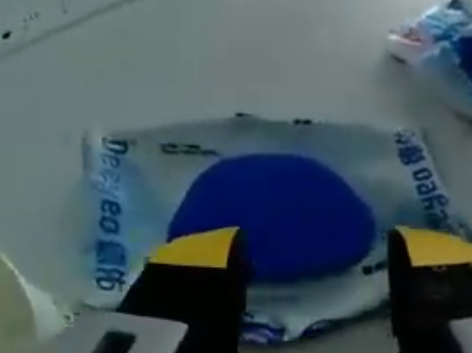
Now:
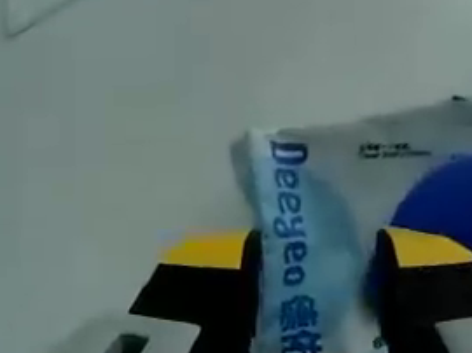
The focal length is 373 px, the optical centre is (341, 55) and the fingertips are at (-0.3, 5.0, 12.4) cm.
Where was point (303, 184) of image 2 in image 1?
[122, 167]
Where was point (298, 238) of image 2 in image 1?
[113, 199]
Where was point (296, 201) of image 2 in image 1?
[116, 177]
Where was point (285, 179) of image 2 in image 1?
[110, 161]
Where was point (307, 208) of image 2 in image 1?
[123, 183]
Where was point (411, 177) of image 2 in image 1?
[200, 168]
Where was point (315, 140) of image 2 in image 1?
[132, 139]
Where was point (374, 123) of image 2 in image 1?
[174, 129]
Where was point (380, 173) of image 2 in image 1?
[177, 164]
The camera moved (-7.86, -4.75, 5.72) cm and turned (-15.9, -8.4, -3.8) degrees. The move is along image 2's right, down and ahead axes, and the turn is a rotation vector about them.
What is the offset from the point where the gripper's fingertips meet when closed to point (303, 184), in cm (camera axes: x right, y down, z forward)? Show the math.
In image 1: (122, 167)
Lens distortion: too large to triangulate
Depth by eye ≈ 14.4 cm
Right of the camera ≈ -1.5 cm
Down from the camera ≈ 5.2 cm
Offset = (right, down, depth) − fingertips = (-1.5, 5.2, 14.4) − (-0.3, 5.0, 12.4) = (-1.2, 0.2, 2.0) cm
Would closing now pinch that exact spot? no
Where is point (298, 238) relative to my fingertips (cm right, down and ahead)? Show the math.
In image 1: (113, 199)
Lens distortion: too large to triangulate
Depth by eye ≈ 13.4 cm
Right of the camera ≈ -1.7 cm
Down from the camera ≈ 7.2 cm
Offset = (right, down, depth) − fingertips = (-1.7, 7.2, 13.4) − (-0.3, 5.0, 12.4) = (-1.4, 2.2, 1.0) cm
Would closing now pinch that exact spot? no
